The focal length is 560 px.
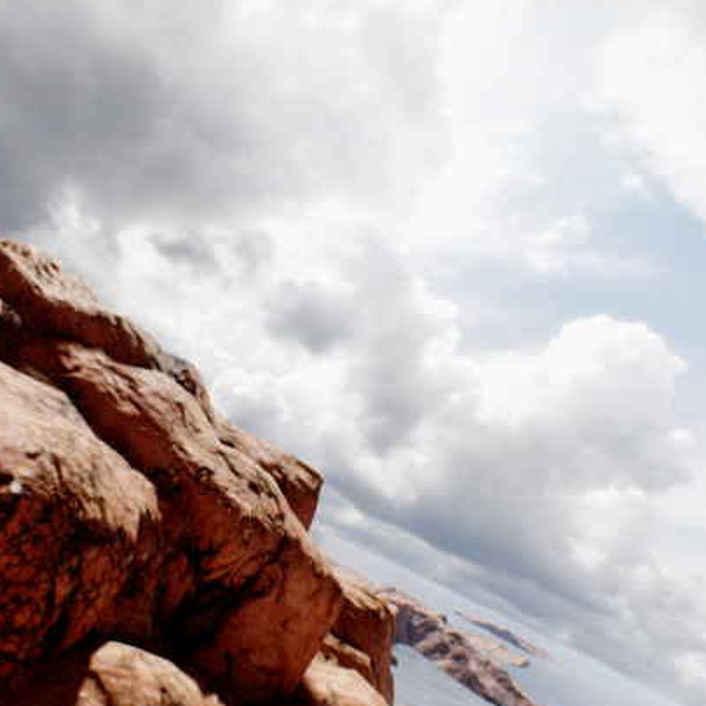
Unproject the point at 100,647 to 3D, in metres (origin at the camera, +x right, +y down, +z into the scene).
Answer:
(-9.67, 11.28, 19.87)

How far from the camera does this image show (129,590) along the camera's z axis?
2339 centimetres

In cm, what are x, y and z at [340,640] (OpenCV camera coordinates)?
(-133, 2621, 5002)

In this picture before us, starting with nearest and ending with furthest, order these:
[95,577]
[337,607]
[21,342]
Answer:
[95,577]
[21,342]
[337,607]

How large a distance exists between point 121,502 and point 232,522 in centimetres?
874

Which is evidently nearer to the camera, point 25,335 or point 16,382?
point 16,382

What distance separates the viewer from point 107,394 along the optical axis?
28506 millimetres

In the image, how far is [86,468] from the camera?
64.0 feet

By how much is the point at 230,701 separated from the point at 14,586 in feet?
43.5

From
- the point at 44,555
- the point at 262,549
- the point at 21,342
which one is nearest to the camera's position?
the point at 44,555

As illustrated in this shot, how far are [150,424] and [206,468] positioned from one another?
3942mm

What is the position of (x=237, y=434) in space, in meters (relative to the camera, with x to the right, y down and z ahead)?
(-8.65, 6.15, 40.27)

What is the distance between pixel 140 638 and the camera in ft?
76.2

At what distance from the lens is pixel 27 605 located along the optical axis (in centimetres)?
1585

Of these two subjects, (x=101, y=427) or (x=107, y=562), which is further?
(x=101, y=427)

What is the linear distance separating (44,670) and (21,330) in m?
17.2

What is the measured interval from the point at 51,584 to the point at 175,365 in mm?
21301

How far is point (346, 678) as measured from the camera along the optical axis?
38.0 m

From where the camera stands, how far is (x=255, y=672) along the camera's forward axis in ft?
104

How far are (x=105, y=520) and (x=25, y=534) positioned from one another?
10.7 feet

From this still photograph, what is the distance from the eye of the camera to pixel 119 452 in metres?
27.5

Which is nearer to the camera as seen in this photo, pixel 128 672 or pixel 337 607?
pixel 128 672

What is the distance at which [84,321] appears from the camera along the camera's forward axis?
101 ft
